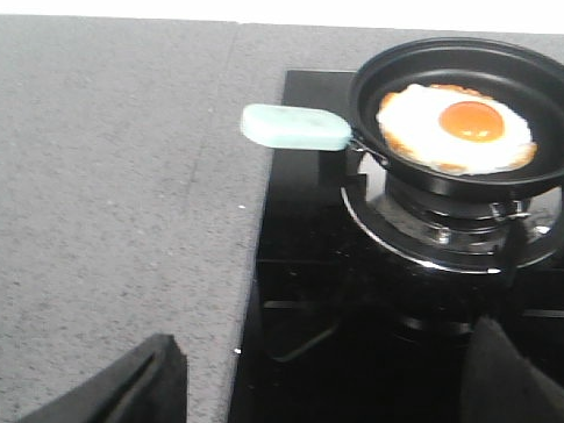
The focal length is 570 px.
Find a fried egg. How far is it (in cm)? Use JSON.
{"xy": [450, 129], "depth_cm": 37.2}
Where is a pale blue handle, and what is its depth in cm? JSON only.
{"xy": [270, 124], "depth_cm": 29.8}
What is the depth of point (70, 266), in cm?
38.7
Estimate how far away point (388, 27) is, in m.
0.634
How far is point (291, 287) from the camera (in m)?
0.374
